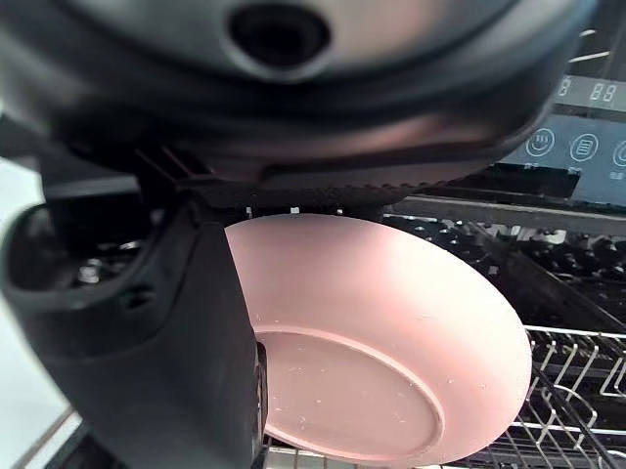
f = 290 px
Compare pixel (396, 374) with pixel (302, 430): which one is closer to the camera? Answer: pixel (396, 374)
Does pixel (387, 199) fall at a range of less than 0.2 m from the camera? Return a boolean. Answer: true
whether pixel (285, 232) is farther from the viewer than pixel (101, 248)
Return a boolean. Answer: true
